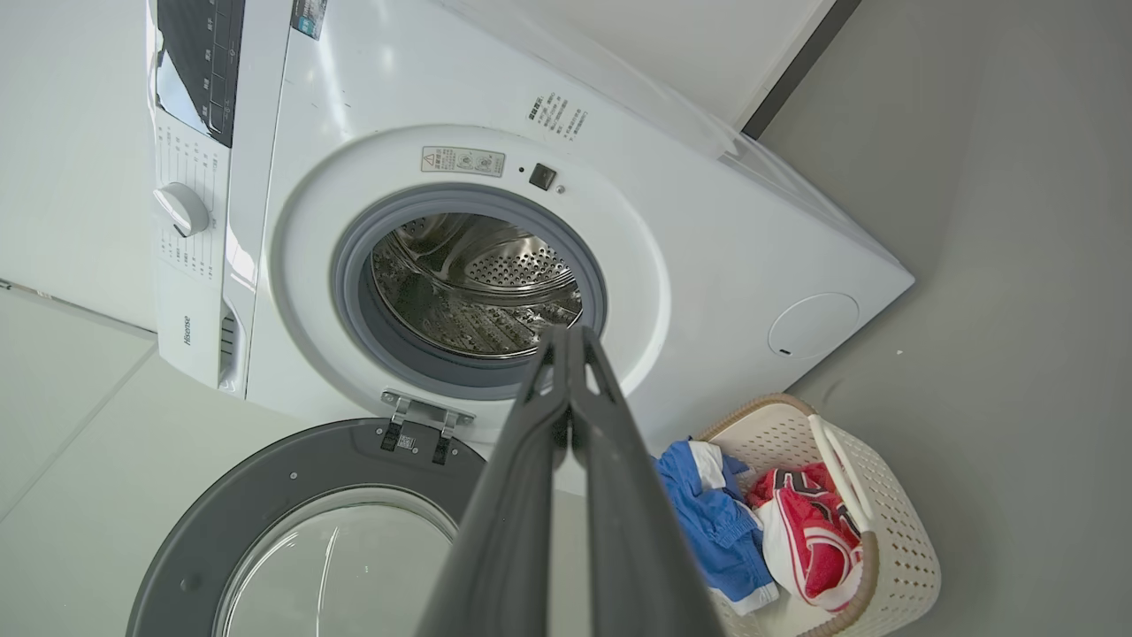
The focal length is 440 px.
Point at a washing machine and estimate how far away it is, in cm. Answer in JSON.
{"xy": [442, 191], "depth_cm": 45.5}
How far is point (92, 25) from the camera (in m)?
0.885
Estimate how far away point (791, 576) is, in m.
0.473
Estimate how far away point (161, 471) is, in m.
1.091
